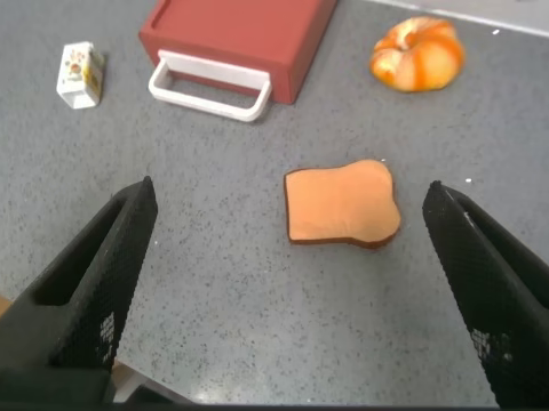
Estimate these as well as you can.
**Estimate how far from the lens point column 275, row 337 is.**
37.5 cm

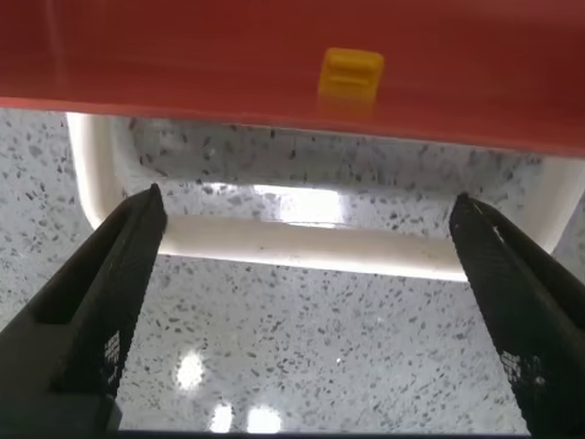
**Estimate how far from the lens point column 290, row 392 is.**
21.6 cm

